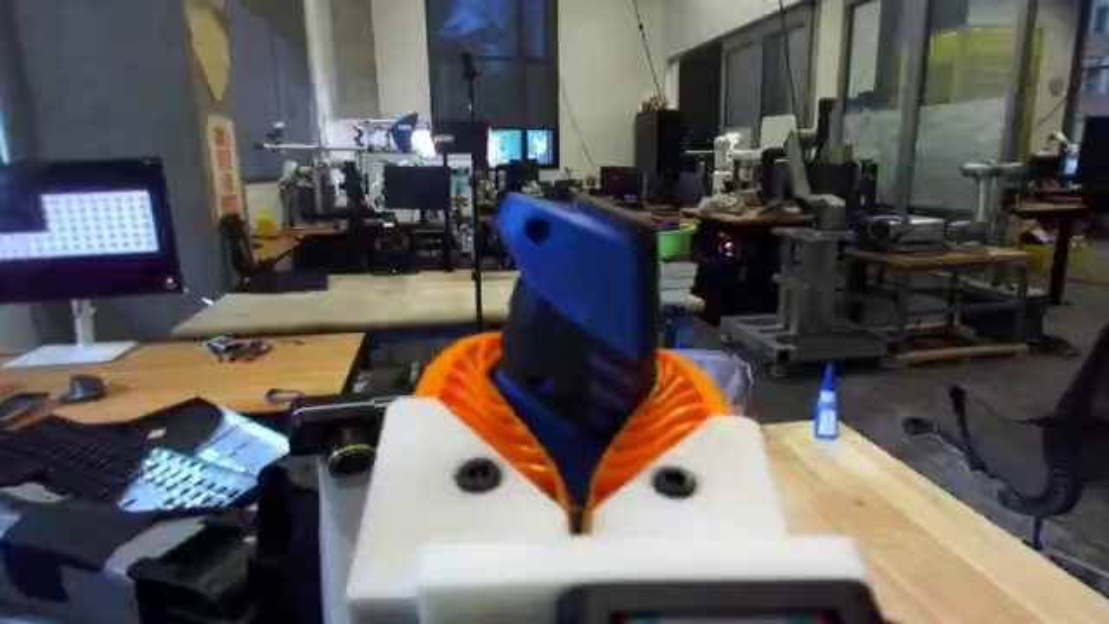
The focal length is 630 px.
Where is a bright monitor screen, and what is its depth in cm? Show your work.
Location: (90, 226)
Opposite edges: (87, 159), (91, 294)
Size in the image = sqrt((91 - 87)^2 + (294 - 159)^2) = 135 px
True size ≈ 34.6 cm
Depth = focal length * true size / size in the image = 630 * 34.6 / 135 = 161.5 cm
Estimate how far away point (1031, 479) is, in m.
1.549
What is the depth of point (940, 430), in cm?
187.5
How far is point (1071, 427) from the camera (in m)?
1.441
